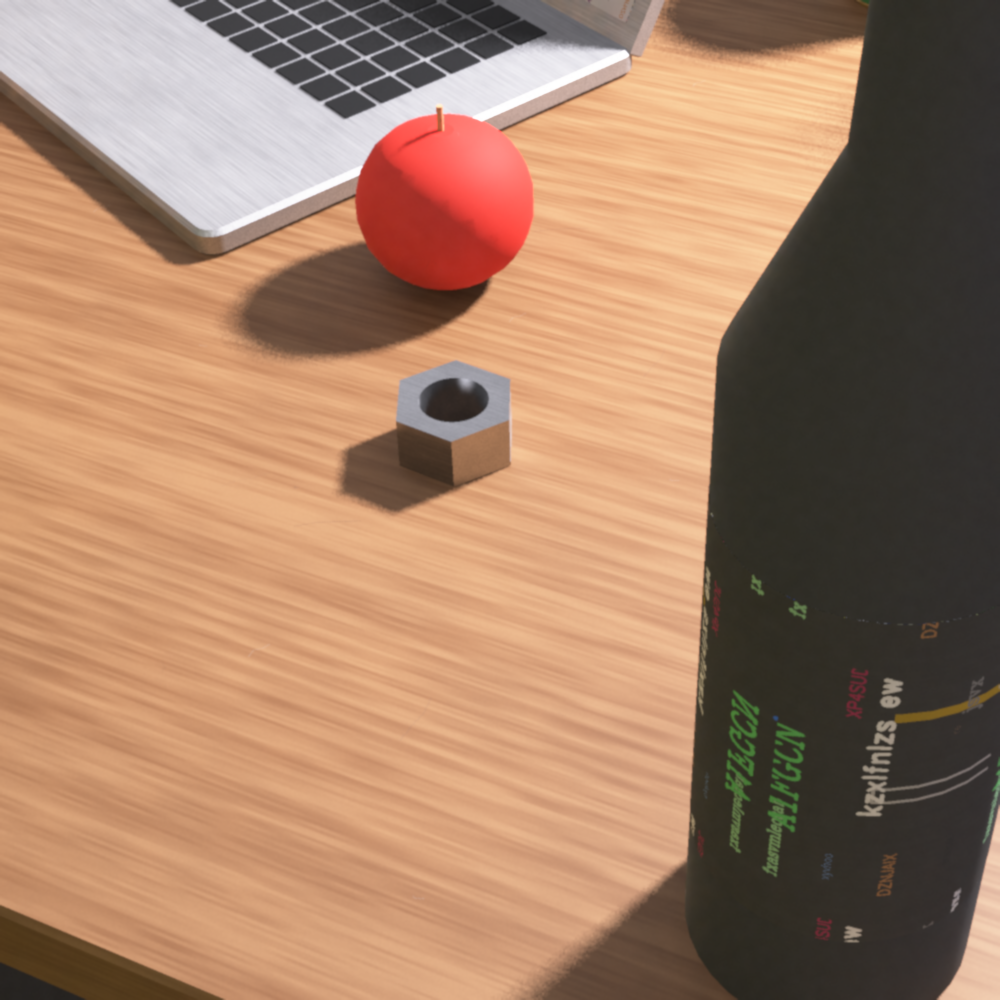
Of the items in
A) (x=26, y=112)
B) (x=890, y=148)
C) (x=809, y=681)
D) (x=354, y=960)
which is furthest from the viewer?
(x=26, y=112)

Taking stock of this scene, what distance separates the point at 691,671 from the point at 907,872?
0.147m

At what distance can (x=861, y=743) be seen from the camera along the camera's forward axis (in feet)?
1.352

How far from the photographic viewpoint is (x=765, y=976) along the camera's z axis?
0.481 m

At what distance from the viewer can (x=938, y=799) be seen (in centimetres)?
42.8

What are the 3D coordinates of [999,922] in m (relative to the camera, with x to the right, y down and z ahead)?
(0.134, 0.114, 0.511)

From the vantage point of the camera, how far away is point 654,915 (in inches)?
20.31

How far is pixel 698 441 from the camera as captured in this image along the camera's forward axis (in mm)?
663

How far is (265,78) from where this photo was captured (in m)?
0.835

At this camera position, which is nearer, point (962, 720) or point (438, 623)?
point (962, 720)

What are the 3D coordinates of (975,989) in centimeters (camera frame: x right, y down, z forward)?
(12.4, 12.8, 49.6)

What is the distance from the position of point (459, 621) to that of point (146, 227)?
26.2 cm

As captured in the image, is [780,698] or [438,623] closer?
[780,698]

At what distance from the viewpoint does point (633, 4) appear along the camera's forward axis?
843 millimetres

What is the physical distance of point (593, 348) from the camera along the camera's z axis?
0.704m

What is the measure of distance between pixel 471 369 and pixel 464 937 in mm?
223

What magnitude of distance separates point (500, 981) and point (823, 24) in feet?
1.759
